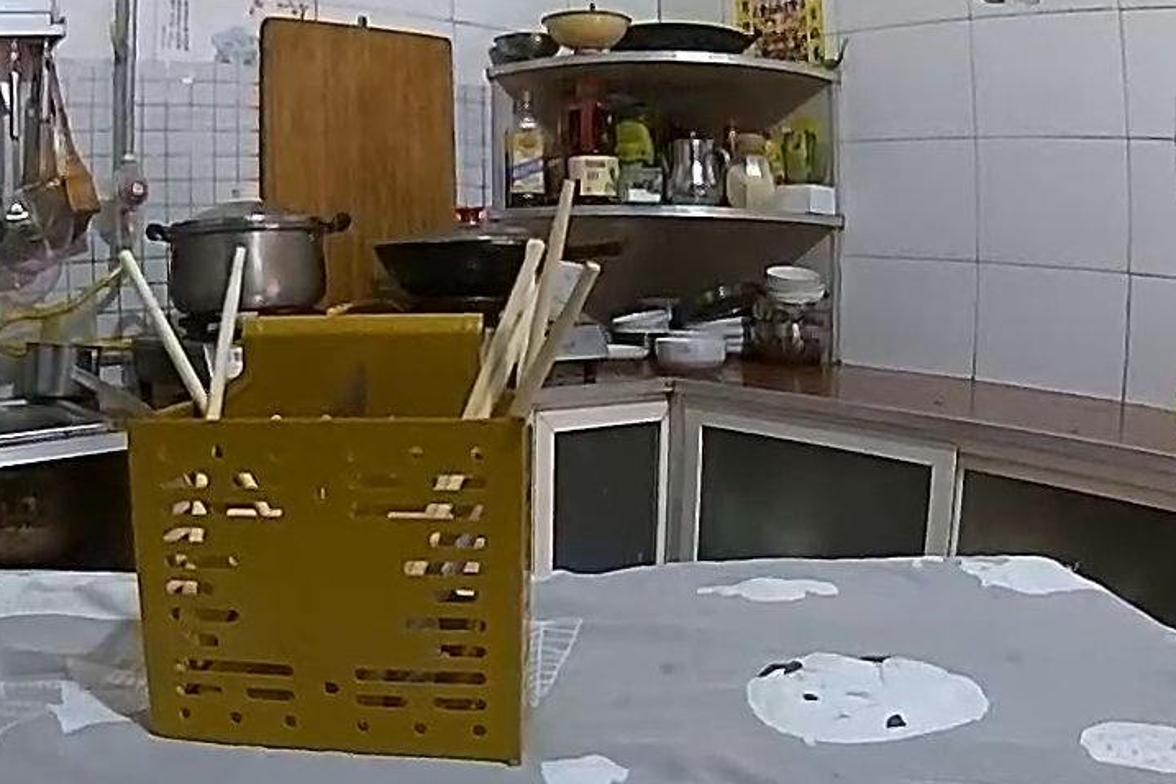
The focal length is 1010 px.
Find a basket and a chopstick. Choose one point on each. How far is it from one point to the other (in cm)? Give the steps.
Basket: pixel (335, 579), depth ≈ 37.5 cm
Chopstick: pixel (227, 379), depth ≈ 43.8 cm
Difference across the image ≈ 10.4 cm
Depth difference = 43.8 − 37.5 = 6.3 cm
Straight-line distance = √(difference across the image² + depth difference²) = √(10.4² + 6.3²) = 12.2 cm
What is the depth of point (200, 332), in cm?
148.1
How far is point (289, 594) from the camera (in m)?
0.378
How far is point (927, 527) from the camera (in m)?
1.359
